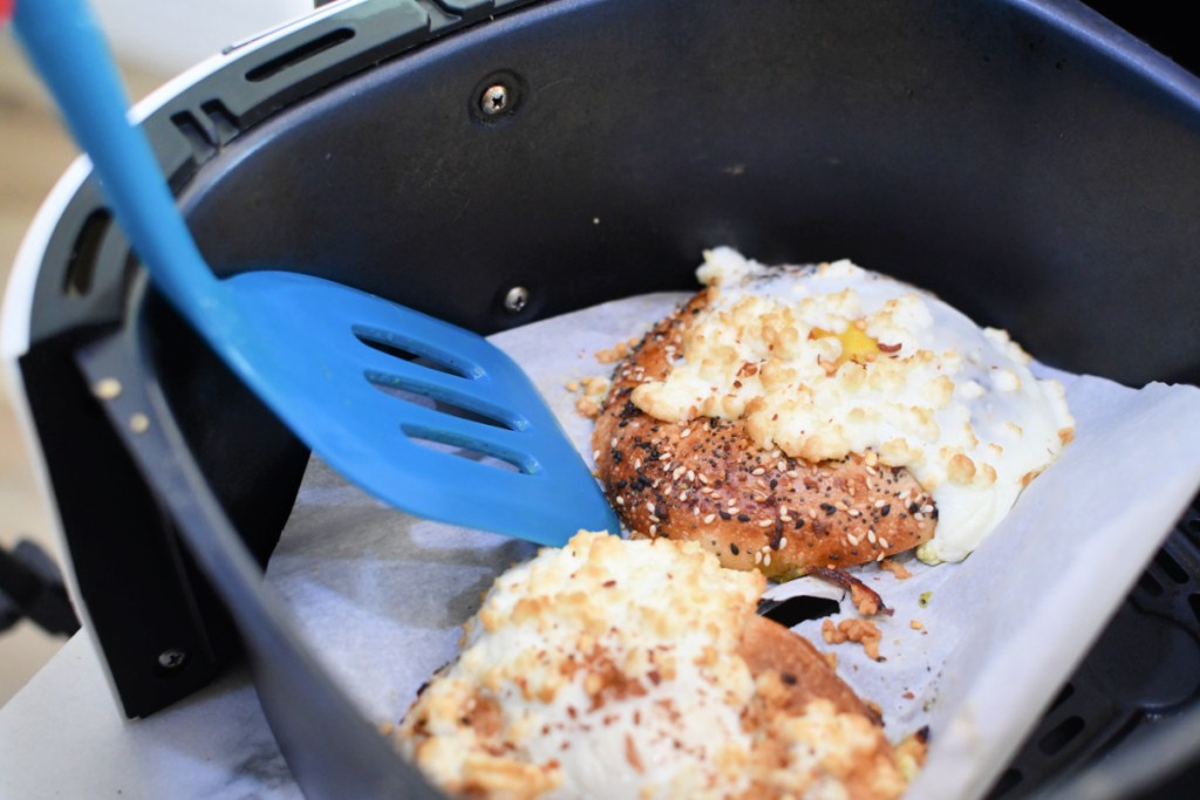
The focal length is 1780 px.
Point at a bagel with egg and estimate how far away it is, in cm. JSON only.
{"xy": [819, 421], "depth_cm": 41.0}
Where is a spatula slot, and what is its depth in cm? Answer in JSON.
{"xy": [435, 400], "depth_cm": 42.3}
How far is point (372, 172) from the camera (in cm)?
41.0
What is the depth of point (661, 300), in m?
0.49
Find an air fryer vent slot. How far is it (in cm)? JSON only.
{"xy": [299, 54], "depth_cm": 39.7}
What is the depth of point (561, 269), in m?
0.47
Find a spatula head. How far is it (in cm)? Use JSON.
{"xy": [409, 408], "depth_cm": 39.3}
